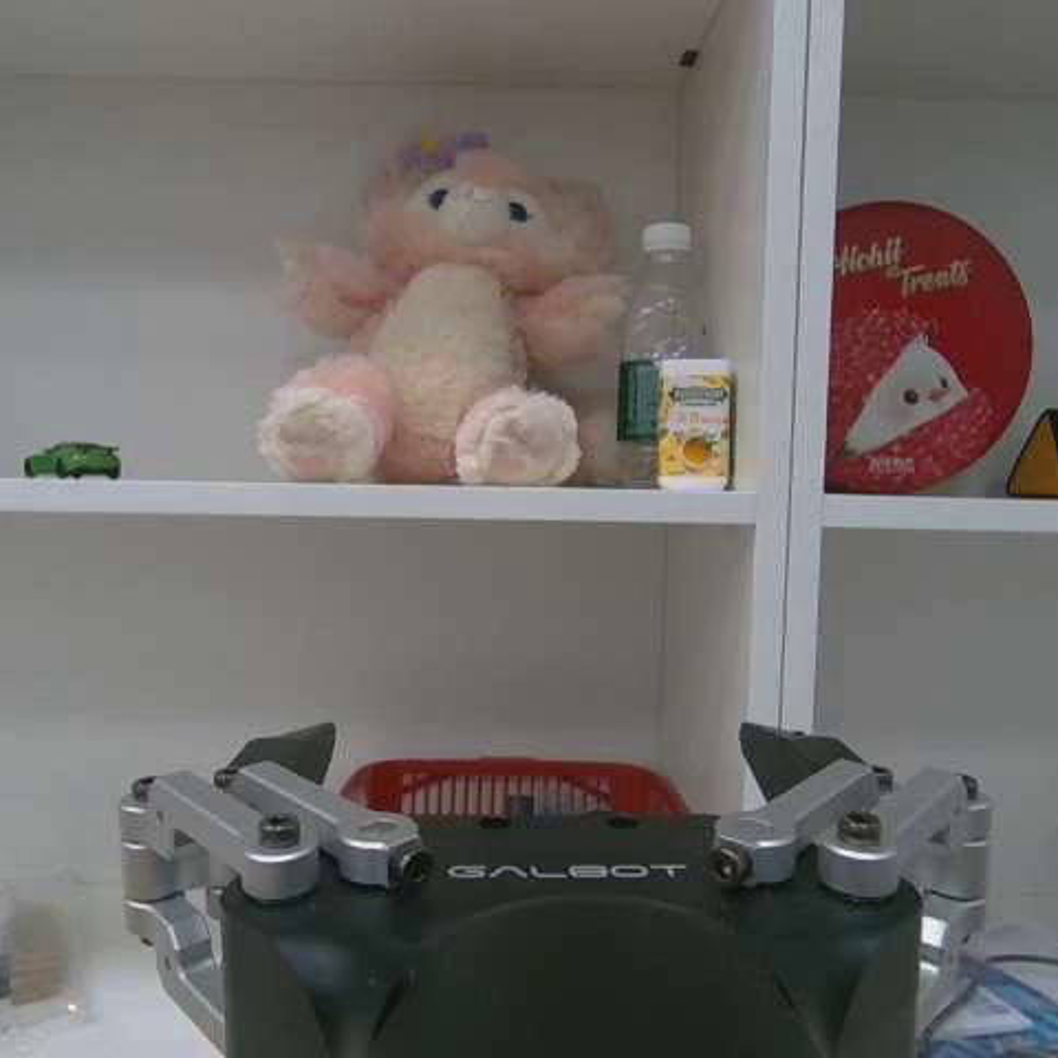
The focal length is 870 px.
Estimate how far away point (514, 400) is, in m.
0.507
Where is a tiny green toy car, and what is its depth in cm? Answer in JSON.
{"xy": [73, 457], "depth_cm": 57.0}
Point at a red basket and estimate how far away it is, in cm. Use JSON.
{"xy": [494, 783], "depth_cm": 73.0}
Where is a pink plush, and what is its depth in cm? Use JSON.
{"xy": [479, 287], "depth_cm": 60.1}
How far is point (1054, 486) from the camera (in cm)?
64.2
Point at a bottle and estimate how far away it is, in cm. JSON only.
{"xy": [664, 329], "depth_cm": 58.2}
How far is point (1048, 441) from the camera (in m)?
0.651
